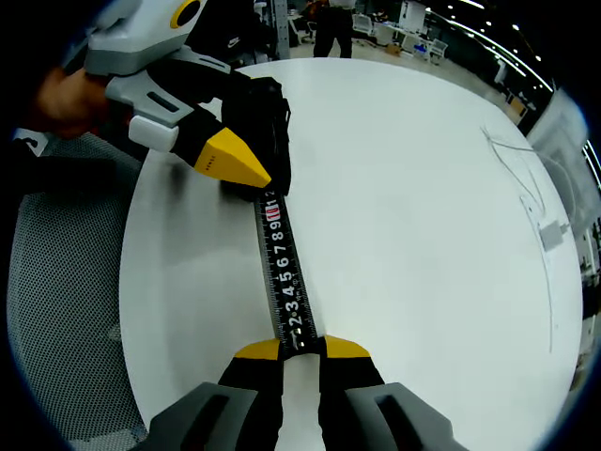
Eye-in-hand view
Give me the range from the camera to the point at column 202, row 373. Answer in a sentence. Seen from the camera, the point at column 202, row 373 lies at a depth of 11 centimeters.
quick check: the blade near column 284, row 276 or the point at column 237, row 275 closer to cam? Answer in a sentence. Between the blade near column 284, row 276 and the point at column 237, row 275, the lens is nearest to the blade near column 284, row 276.
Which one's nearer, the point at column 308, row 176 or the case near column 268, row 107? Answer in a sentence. When the point at column 308, row 176 and the case near column 268, row 107 are compared by distance to the camera, the closer is the case near column 268, row 107.
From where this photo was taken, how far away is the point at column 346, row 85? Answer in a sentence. The camera sees the point at column 346, row 85 at a depth of 25 centimeters.
